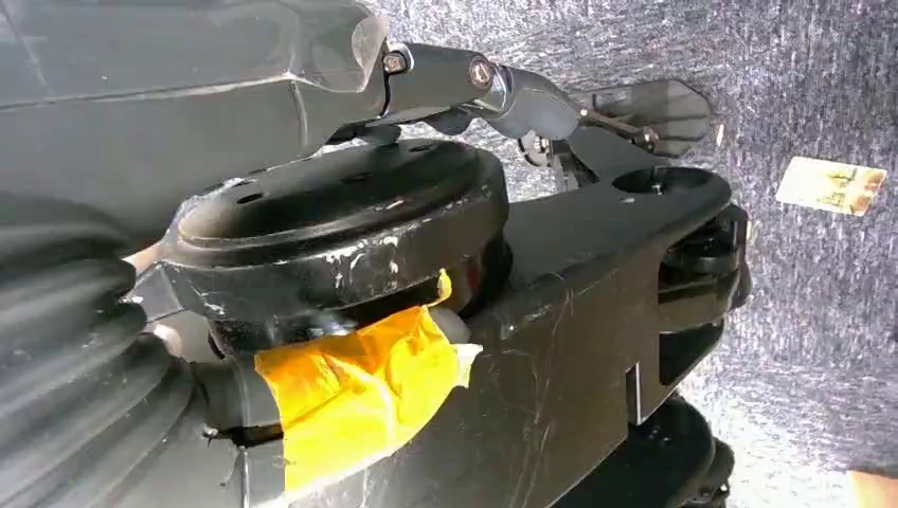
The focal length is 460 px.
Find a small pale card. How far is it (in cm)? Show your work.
Location: (830, 185)
Edge pixels: (827, 210), (834, 162)
Apparent size = sqrt((834 - 827)^2 + (210 - 162)^2) = 49 px
Real size: about 5.9 cm
Distance from the camera = focal length * real size / apparent size = 460 * 5.9 / 49 = 55.4 cm
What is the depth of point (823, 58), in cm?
49.4
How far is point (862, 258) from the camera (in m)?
0.57
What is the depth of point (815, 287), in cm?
61.3
